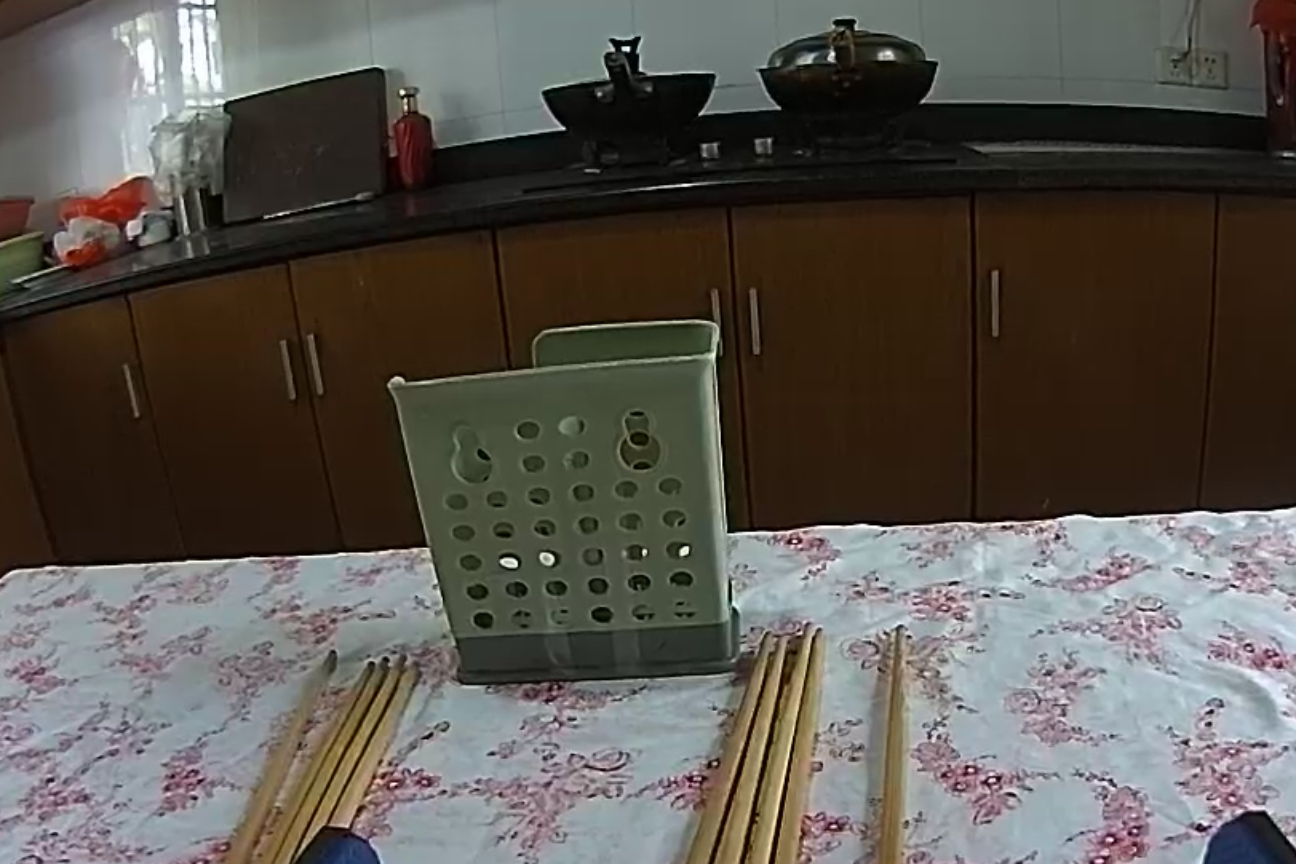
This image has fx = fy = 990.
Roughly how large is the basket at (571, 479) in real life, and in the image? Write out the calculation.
Physical size ~ 14.9 cm
Edge pixels: (552, 330), (575, 677)
Size in pixels = sqrt((575 - 552)**2 + (677 - 330)**2) = 348 px
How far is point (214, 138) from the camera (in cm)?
174.8
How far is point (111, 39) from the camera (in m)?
1.69
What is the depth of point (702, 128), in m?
1.73
